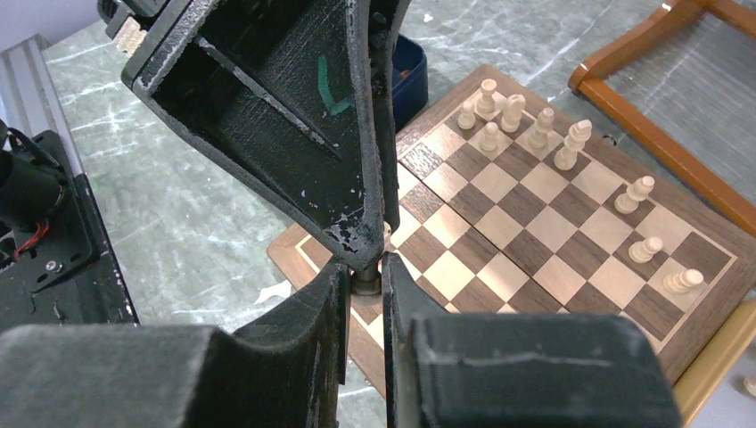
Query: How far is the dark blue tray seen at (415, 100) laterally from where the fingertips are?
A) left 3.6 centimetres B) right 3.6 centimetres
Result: B) right 3.6 centimetres
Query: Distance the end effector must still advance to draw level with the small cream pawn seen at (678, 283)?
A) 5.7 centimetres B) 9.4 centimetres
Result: A) 5.7 centimetres
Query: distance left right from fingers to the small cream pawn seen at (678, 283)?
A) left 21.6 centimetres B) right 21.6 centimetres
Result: B) right 21.6 centimetres
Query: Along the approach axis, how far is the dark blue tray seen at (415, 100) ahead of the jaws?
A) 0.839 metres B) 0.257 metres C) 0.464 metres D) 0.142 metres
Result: B) 0.257 metres
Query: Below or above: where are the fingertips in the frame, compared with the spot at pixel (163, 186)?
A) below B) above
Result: A) below
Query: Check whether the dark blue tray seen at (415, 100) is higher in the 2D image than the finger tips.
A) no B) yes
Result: B) yes
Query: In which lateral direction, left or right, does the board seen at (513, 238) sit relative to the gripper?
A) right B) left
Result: A) right
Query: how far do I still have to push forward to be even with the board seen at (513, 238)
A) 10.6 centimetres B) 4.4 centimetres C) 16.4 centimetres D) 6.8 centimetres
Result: A) 10.6 centimetres
